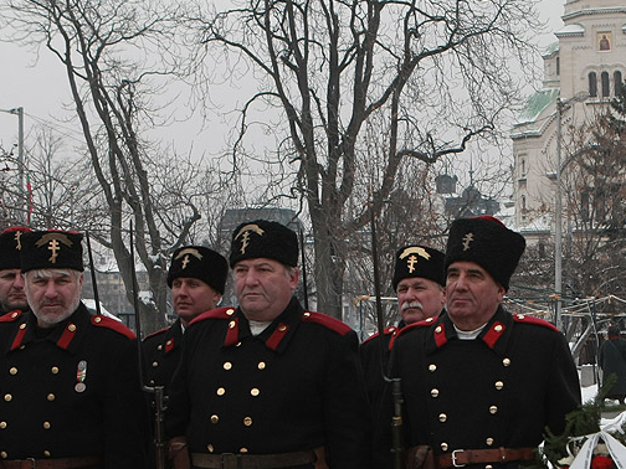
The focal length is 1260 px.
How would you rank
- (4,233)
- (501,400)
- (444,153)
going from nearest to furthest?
(501,400) → (4,233) → (444,153)

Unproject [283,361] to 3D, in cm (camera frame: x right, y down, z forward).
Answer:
(-11, 48, 473)

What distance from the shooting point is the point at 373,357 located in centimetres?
588

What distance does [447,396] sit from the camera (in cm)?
454

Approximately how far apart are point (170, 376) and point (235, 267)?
40.6 inches

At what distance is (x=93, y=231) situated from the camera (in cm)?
1265

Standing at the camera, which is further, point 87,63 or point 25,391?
point 87,63

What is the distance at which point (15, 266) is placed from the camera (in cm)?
586

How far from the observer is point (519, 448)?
445cm

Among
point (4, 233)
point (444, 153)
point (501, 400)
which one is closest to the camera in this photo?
point (501, 400)

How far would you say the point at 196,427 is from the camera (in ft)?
15.6

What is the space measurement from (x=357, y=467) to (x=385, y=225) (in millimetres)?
19629

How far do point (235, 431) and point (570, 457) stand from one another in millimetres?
1251

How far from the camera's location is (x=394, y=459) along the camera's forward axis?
14.7 ft

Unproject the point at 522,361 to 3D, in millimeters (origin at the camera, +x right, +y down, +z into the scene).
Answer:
(761, 462, 4535)

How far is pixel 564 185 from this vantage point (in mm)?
41114

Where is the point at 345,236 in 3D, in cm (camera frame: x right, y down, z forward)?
(67, 4, 2547)

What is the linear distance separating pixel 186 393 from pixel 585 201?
34.7m

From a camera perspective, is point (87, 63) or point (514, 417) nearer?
point (514, 417)

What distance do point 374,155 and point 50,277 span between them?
78.0 feet

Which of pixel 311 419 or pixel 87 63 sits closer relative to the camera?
pixel 311 419

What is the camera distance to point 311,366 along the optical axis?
4.71 metres

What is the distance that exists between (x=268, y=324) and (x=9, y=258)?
1.54 metres
